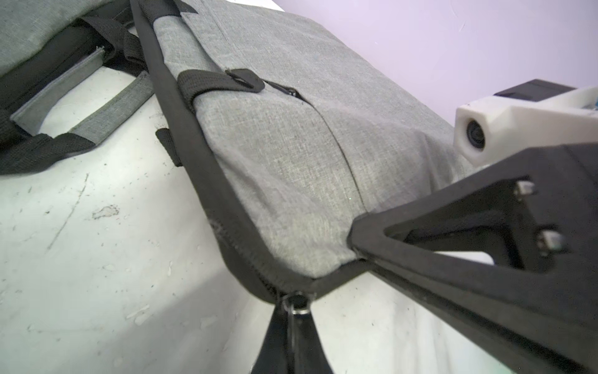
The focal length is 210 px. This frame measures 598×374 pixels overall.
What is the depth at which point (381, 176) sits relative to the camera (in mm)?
112

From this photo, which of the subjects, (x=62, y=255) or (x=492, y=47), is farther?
(x=492, y=47)

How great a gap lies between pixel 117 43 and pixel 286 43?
0.165 metres

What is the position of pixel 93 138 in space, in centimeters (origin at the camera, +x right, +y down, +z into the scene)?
(-15.9, -3.4, 16.4)

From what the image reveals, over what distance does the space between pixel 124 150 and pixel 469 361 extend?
32.4 centimetres

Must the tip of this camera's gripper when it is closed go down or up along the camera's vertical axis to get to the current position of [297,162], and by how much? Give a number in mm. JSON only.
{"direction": "up", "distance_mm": 60}

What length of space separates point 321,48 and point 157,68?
0.219 m

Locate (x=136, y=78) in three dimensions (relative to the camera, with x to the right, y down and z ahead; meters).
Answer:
(-0.156, -0.098, 0.204)

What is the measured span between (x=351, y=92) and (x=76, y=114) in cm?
24.2

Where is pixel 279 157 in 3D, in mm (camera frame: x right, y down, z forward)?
(-8, -12, 100)

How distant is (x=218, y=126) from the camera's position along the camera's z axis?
0.328 feet

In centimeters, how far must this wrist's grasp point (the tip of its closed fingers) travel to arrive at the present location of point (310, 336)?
2.9

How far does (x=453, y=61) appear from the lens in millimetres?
358

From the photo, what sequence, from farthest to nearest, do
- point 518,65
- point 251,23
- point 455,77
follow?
point 455,77 > point 518,65 > point 251,23

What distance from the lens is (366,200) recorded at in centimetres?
10.4

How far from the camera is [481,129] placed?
131 millimetres

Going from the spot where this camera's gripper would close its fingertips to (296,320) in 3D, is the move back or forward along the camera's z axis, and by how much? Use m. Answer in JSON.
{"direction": "back", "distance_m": 0.021}

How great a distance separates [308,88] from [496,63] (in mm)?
349

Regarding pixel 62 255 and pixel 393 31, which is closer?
pixel 62 255

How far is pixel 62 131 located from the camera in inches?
6.25

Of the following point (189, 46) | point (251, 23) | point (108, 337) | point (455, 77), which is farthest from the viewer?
point (455, 77)

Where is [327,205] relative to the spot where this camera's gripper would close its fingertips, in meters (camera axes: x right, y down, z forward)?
(0.014, -0.042, 0.001)

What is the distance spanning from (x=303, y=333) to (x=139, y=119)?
221 mm

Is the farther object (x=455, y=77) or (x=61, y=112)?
(x=455, y=77)

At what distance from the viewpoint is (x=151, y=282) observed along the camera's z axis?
0.132 metres

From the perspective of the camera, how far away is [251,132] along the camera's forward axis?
0.101m

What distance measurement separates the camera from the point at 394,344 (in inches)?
6.15
